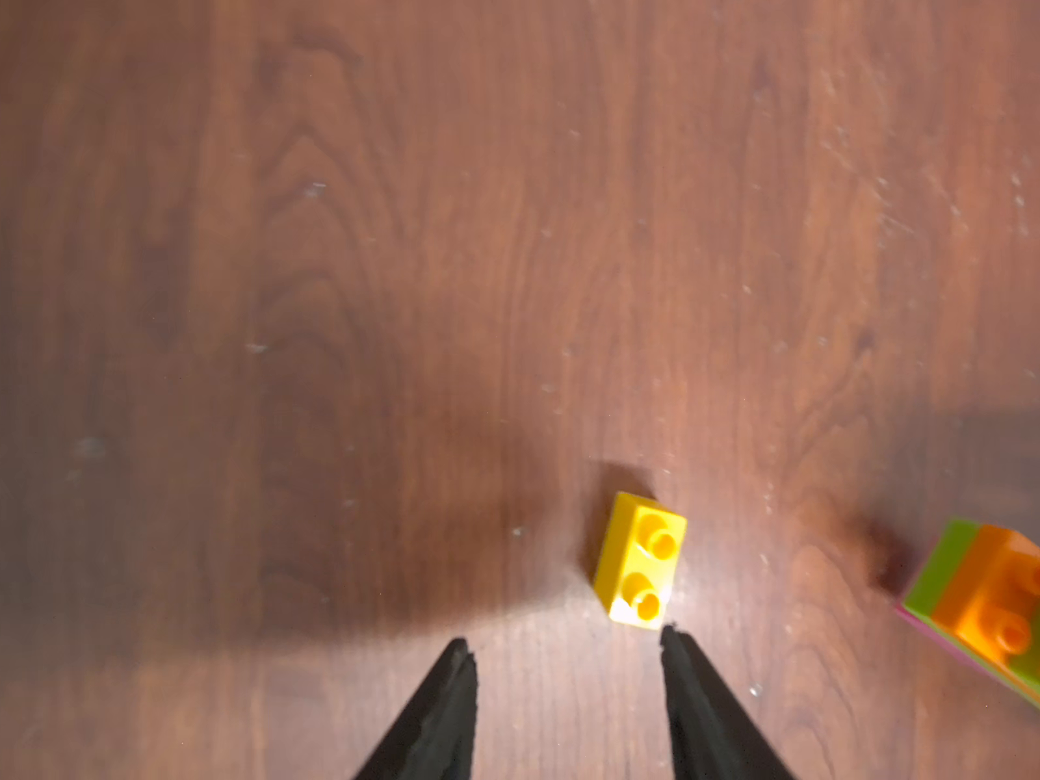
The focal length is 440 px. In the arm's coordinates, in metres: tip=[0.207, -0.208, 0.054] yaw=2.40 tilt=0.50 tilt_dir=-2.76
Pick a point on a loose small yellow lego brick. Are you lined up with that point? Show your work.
Loose small yellow lego brick: at (640, 561)
Going straight down, the gripper lands at: (543, 572)
Error right in the image ≈ 0.024 m
Error up in the image ≈ 0.007 m
Image right, in the arm's axes = (cos(yaw), sin(yaw)) = (cos(2.40), sin(2.40)) = (-0.737, 0.675)
Image up, in the arm's axes = (-sin(yaw), cos(yaw)) = (-0.675, -0.737)
Move = error right * image right + error up * image up = 0.024 * (-0.737, 0.675) + 0.007 * (-0.675, -0.737) = (-0.022, 0.011) m
New position = tip + move = (0.207, -0.208) + (-0.022, 0.011) = (0.185, -0.197) m
Distance to move = sqrt((-0.022)^2 + 0.011^2) = 0.025 m
Lined up (within 0.02 m)? 0.025 >= 0.02, so no
